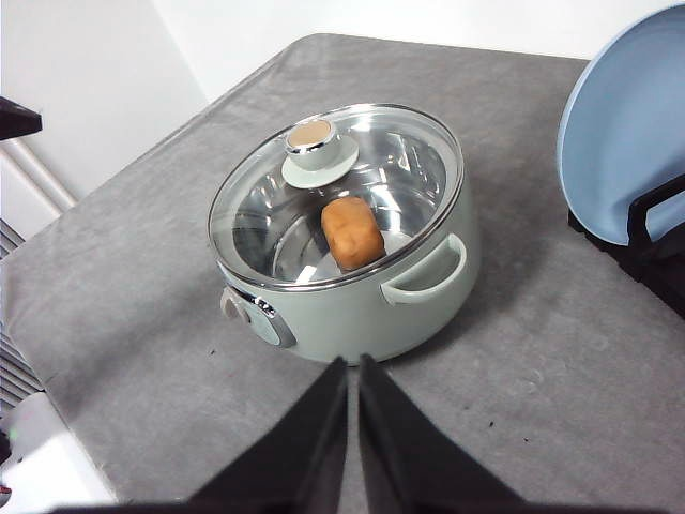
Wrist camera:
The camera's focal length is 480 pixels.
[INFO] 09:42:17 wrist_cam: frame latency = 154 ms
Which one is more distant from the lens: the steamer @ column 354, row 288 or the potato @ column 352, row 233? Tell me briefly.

The potato, I'd say.

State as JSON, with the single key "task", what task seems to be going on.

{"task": "placing an item in a pot or taking it out"}

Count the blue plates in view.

There is one blue plate in view.

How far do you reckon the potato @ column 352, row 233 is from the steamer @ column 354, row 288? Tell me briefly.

Looks like 97 mm.

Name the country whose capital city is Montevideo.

Montevideo is the capital of Uruguay.

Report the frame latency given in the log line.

The frame latency is 154 ms.

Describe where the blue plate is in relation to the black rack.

The blue plate is standing upright in the black rack.

